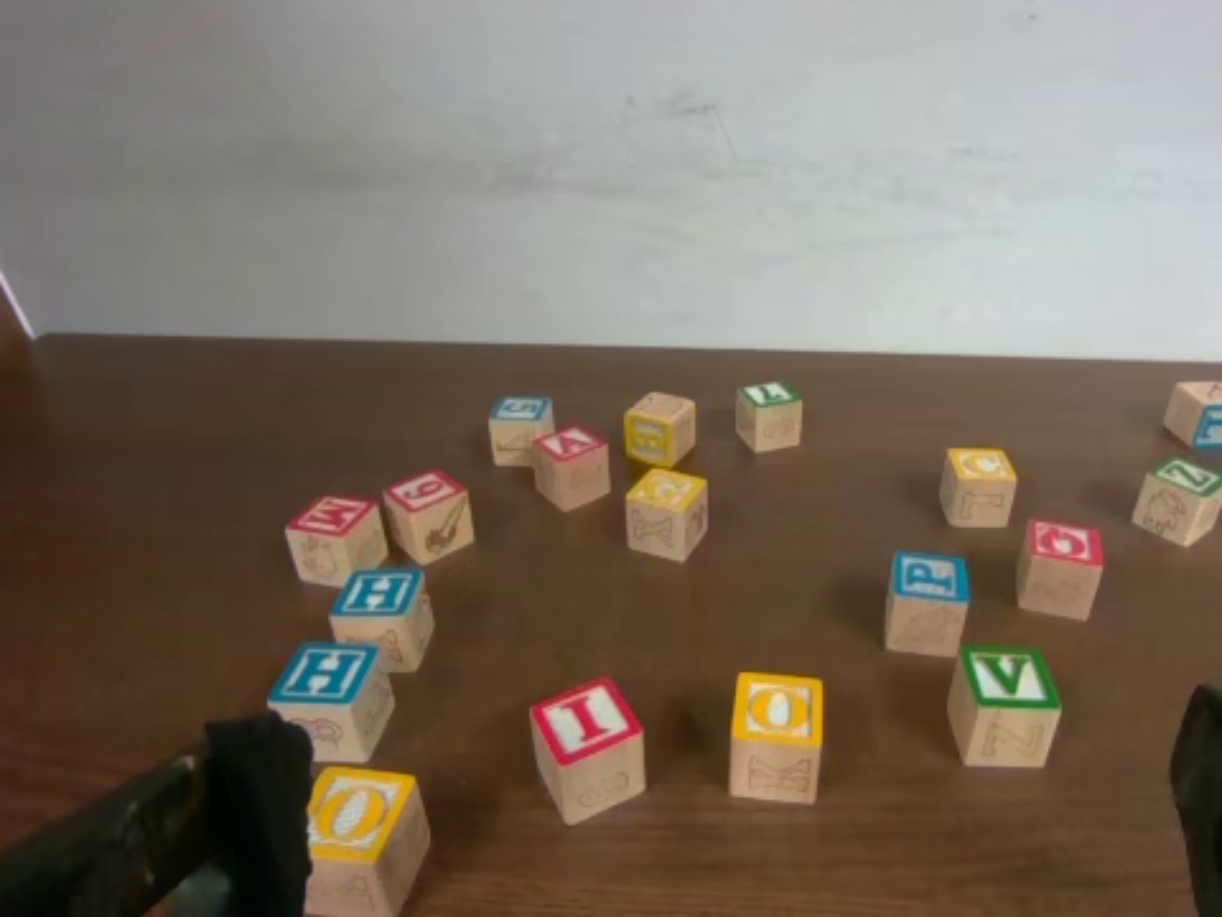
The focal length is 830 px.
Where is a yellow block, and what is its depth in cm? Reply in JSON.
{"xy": [780, 699], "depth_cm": 28.8}
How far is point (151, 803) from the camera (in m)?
0.070
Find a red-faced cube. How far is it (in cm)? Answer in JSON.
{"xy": [334, 536], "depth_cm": 38.1}
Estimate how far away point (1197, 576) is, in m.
0.400
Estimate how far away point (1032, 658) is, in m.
0.306
